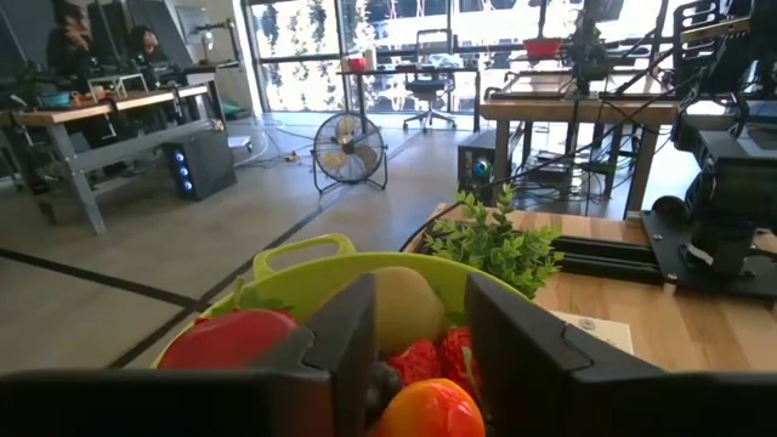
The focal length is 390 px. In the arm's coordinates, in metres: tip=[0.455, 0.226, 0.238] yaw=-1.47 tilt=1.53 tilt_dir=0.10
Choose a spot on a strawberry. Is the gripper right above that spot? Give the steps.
Strawberry: at (417, 363)
Going straight down, the gripper lands at: (432, 370)
Offset right in the image: about -0.005 m
Offset up in the image: about 0.013 m
Image right, in the arm's axes = (cos(yaw), sin(yaw)) = (cos(-1.47), sin(-1.47)) = (0.101, -0.995)
Image up, in the arm's axes = (-sin(yaw), cos(yaw)) = (0.995, 0.101)
Move = offset right * image right + offset up * image up = -0.005 * (0.101, -0.995) + 0.013 * (0.995, 0.101) = (0.012, 0.006) m
Target = tip + move = (0.455, 0.226) + (0.012, 0.006) = (0.467, 0.232) m
Length of the move = sqrt(0.012^2 + 0.006^2) = 0.013 m
Lined up (within 0.02 m)? 0.013 < 0.02, so yes
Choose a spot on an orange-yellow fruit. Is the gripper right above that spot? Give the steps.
Orange-yellow fruit: at (432, 410)
Going straight down, the gripper lands at: (432, 370)
Offset right in the image: about -0.002 m
Offset up in the image: about -0.016 m
Image right, in the arm's axes = (cos(yaw), sin(yaw)) = (cos(-1.47), sin(-1.47)) = (0.101, -0.995)
Image up, in the arm's axes = (-sin(yaw), cos(yaw)) = (0.995, 0.101)
Move = offset right * image right + offset up * image up = -0.002 * (0.101, -0.995) + (-0.016) * (0.995, 0.101) = (-0.016, 0.000) m
Target = tip + move = (0.455, 0.226) + (-0.016, 0.000) = (0.439, 0.226) m
Length of the move = sqrt((-0.016)^2 + 0.000^2) = 0.016 m
Lined up (within 0.02 m)? 0.016 < 0.02, so yes
